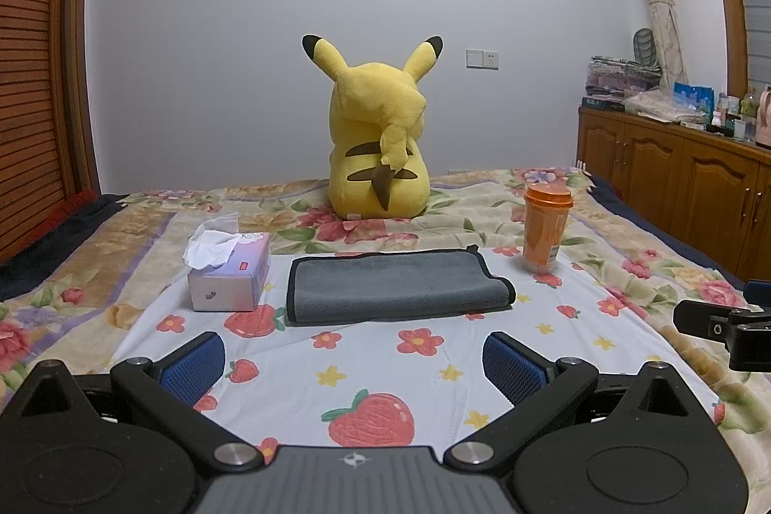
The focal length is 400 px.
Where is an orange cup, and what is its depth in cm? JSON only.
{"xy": [548, 206], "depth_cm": 54.0}
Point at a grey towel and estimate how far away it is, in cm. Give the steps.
Location: (438, 282)
Edges: (287, 292), (504, 278)
Apparent span = sqrt((504 - 287)^2 + (292 - 278)^2) = 217 px
Real span: about 28.7 cm
Distance = focal length * real span / apparent span = 400 * 28.7 / 217 = 52.9 cm
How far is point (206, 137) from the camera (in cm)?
170.7
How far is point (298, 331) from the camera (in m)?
0.455
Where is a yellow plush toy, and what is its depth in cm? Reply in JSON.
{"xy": [378, 177], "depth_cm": 80.5}
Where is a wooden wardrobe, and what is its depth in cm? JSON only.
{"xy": [30, 160], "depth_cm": 63.1}
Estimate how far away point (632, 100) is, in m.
1.380
